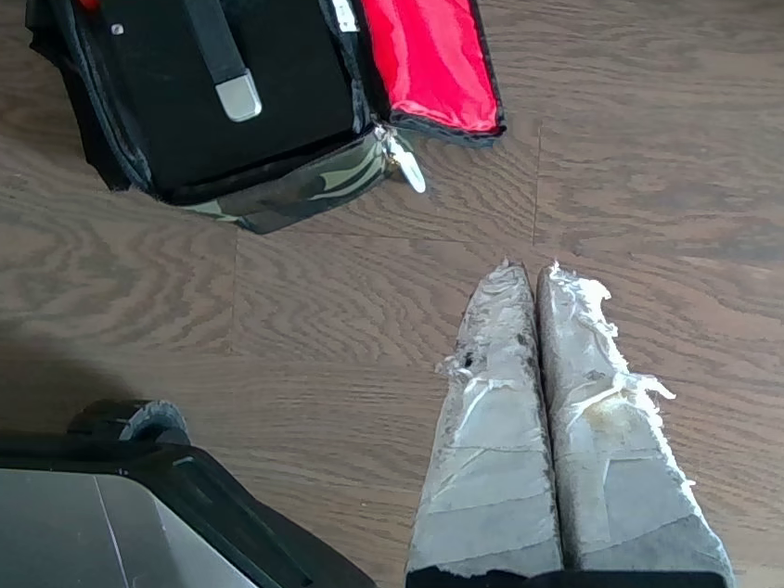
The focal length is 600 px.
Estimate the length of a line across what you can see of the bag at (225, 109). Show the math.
Real size ≈ 42.0 cm
Endpoints: (73, 109), (501, 109)
Size in the image = 501 - 73 = 428 px
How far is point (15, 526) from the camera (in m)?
0.360
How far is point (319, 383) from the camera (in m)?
0.605
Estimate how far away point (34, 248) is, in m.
0.608
